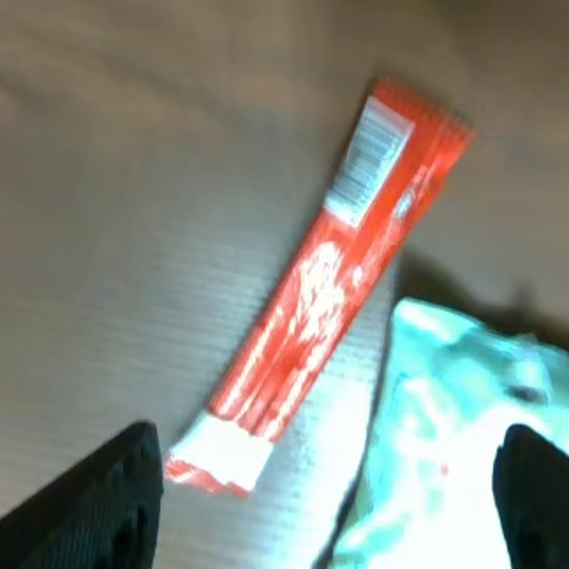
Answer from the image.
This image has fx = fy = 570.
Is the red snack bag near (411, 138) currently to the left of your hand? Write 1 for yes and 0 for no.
0
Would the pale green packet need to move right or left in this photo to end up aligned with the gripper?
Left.
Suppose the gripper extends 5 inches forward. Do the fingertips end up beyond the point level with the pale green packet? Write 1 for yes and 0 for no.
1
